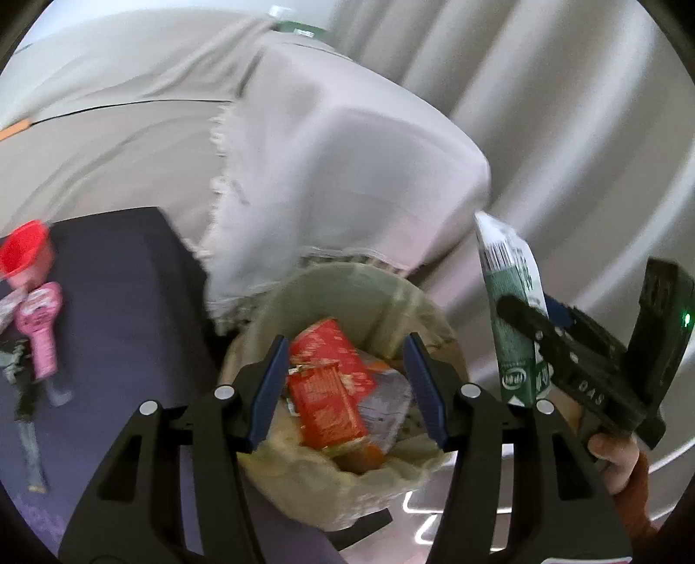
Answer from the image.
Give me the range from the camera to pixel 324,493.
Around 0.129m.
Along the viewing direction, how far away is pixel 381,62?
It's about 0.485m away.
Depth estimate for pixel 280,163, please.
Roughly 0.207m.
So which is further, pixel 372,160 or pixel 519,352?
It would be pixel 372,160.
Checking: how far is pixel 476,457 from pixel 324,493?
Roughly 0.134m in a straight line.
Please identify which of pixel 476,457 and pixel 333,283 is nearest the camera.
Pixel 476,457 is in front.
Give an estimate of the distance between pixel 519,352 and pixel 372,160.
~0.216m
